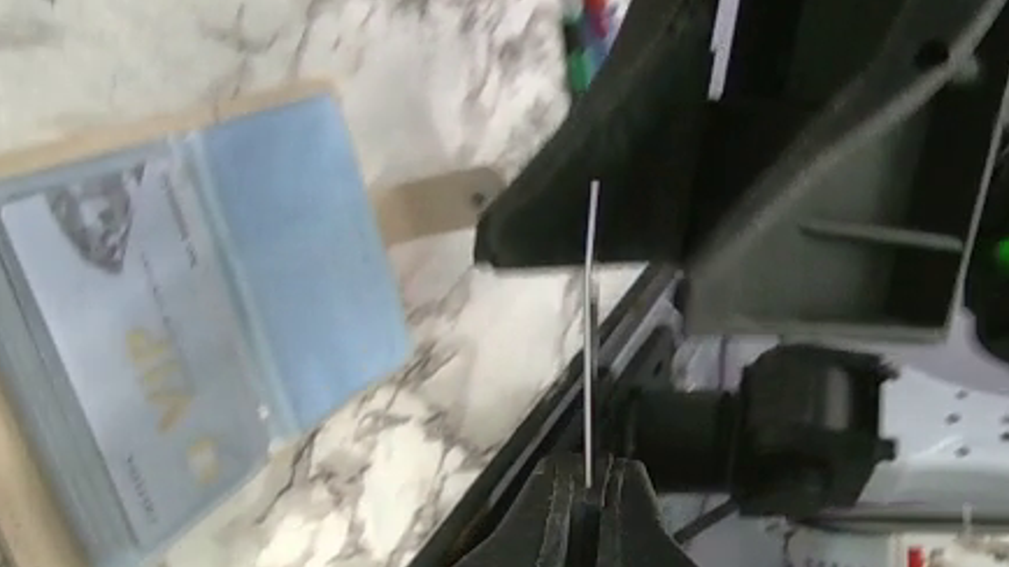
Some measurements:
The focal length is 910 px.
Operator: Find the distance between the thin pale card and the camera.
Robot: 215 millimetres
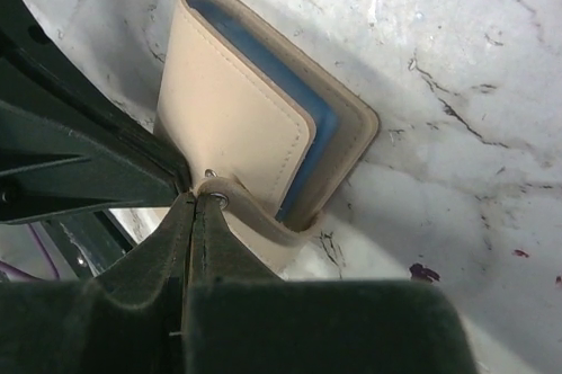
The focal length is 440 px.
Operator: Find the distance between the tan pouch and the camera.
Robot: 138 millimetres
